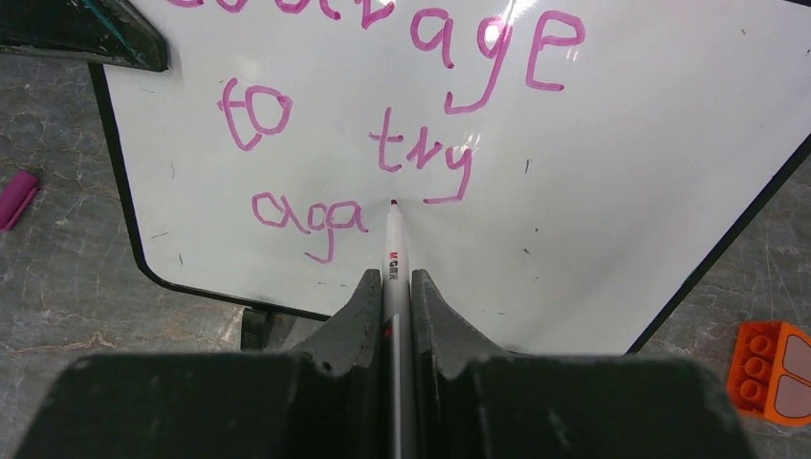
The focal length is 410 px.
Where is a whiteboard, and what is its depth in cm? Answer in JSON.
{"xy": [618, 124], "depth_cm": 16.7}
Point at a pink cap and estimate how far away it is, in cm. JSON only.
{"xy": [21, 190], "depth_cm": 26.4}
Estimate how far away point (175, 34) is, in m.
0.163
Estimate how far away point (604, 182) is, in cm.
18.2
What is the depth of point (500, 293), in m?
0.224
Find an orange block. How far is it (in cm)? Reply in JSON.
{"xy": [770, 370], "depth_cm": 26.5}
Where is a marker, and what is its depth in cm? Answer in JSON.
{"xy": [398, 351], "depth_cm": 10.3}
